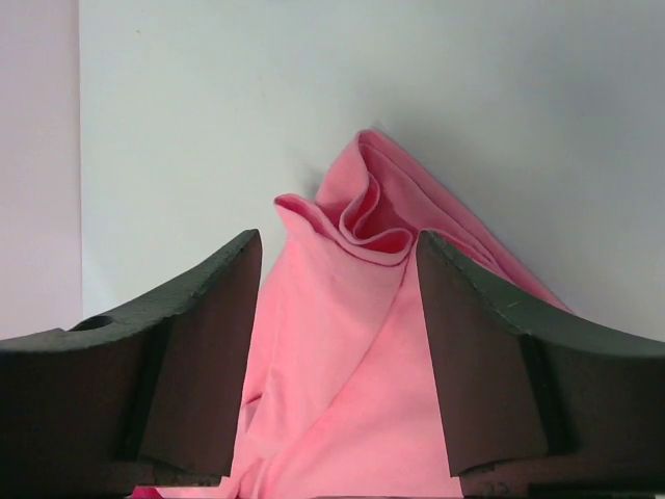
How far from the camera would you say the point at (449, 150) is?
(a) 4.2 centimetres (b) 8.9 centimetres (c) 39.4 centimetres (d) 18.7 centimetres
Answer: (d)
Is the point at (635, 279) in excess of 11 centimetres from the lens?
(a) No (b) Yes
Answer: (b)
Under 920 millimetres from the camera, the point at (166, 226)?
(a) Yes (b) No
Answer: (a)
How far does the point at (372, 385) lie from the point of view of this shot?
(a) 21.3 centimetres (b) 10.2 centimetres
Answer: (a)
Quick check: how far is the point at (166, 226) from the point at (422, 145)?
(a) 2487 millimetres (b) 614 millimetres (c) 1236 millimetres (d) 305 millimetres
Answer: (d)
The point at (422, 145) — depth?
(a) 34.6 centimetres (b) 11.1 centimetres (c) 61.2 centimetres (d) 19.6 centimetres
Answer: (d)
